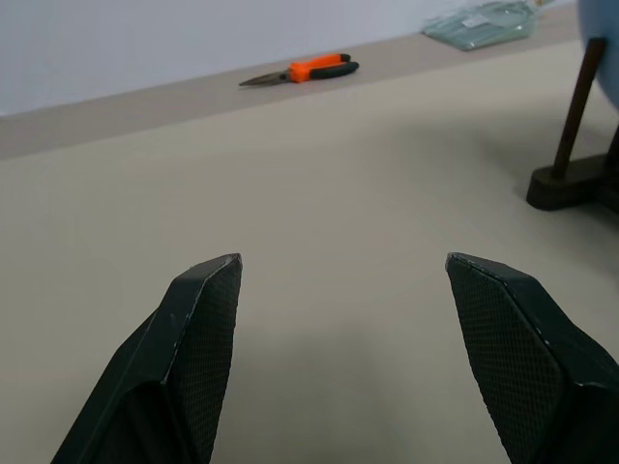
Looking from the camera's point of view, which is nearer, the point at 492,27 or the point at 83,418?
the point at 83,418

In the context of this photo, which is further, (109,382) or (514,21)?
(514,21)

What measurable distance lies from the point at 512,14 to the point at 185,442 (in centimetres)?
69.0

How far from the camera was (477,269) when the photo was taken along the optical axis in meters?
0.09

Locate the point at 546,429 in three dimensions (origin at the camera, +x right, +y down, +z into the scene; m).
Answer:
(0.039, 0.032, 0.062)

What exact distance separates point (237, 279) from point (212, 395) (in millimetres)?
33

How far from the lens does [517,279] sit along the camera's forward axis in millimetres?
76

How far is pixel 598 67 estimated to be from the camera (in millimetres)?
199

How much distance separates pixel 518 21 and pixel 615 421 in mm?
640

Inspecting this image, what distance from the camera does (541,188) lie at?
0.23 metres

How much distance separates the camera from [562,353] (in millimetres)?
61

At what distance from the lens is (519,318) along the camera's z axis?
0.07 m

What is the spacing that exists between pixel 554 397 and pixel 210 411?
0.197 feet

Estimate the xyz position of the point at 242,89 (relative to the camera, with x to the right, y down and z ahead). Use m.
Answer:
(-0.095, -0.204, 0.534)

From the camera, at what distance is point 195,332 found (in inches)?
2.70

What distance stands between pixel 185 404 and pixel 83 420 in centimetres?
1.5

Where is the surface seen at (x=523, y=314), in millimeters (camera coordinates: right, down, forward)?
(39, 15, 68)

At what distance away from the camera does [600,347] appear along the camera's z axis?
0.204ft

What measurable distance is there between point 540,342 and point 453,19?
681 millimetres

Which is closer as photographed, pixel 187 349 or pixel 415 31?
pixel 187 349

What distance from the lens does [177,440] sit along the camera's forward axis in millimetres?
62
